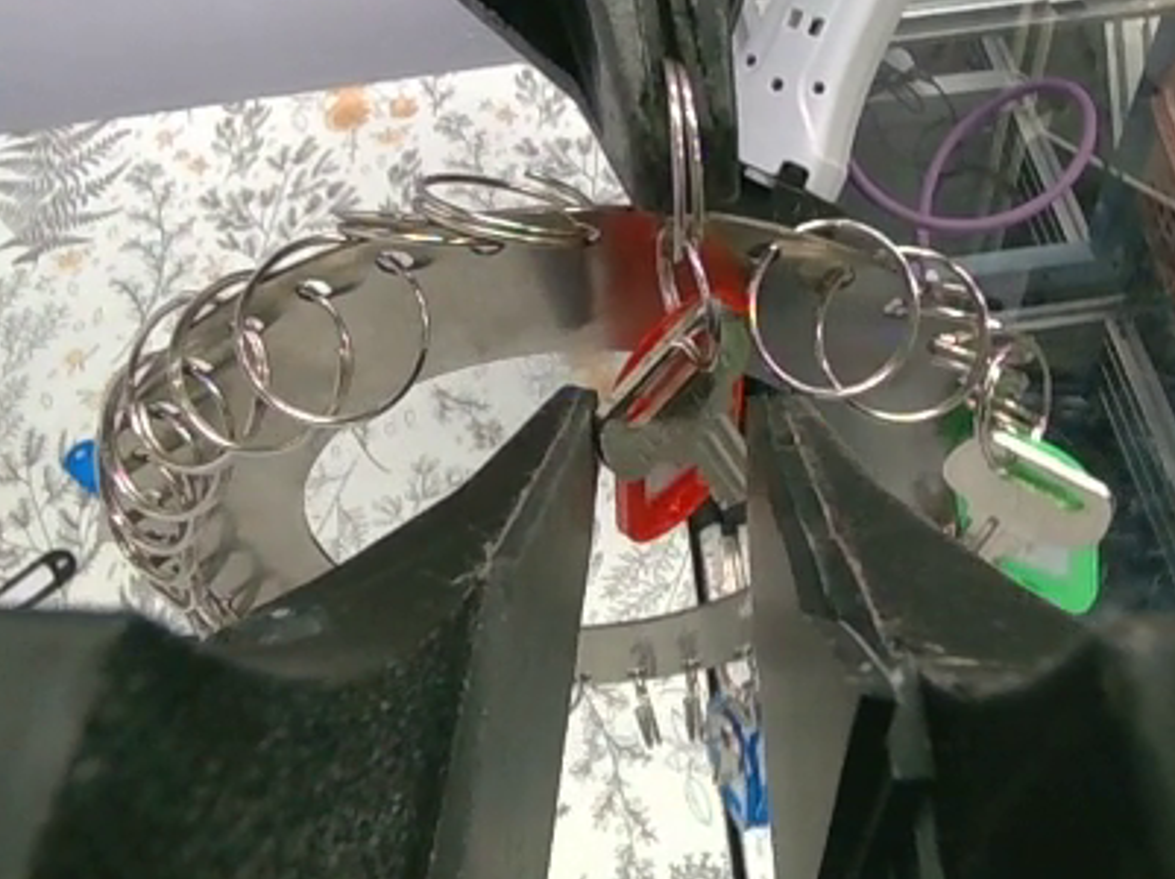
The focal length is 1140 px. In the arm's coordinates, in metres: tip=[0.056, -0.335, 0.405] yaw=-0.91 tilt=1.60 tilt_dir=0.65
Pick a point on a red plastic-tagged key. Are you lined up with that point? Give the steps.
Red plastic-tagged key: at (654, 376)
Spot straight below the gripper: (664, 415)
Gap right in the image ≈ -0.001 m
Gap up in the image ≈ -0.001 m
Image right, in the arm's axes = (cos(yaw), sin(yaw)) = (cos(-0.91), sin(-0.91)) = (0.614, -0.790)
Image up, in the arm's axes = (-sin(yaw), cos(yaw)) = (0.790, 0.614)
Move = gap right × image right + gap up × image up = -0.001 × (0.614, -0.790) + (-0.001) × (0.790, 0.614) = (-0.001, 0.000) m
Target = tip + move = (0.056, -0.335) + (-0.001, 0.000) = (0.055, -0.335) m
Distance to move = √((-0.001)² + 0.000²) = 0.001 m
Lined up (within 0.02 m)? 0.001 < 0.02, so yes
